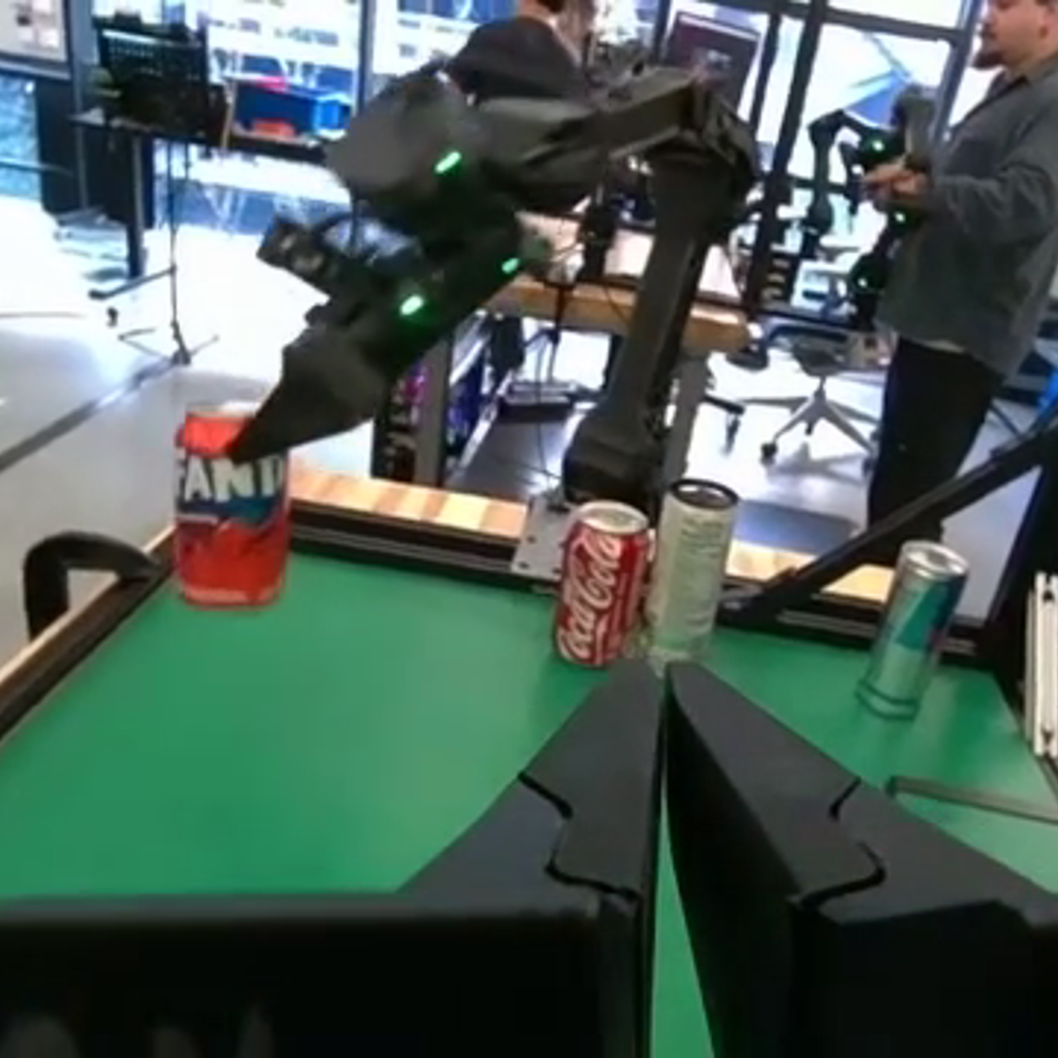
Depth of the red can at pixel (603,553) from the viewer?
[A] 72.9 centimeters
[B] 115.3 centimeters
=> [A] 72.9 centimeters
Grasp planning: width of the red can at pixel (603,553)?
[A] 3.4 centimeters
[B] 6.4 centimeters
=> [B] 6.4 centimeters
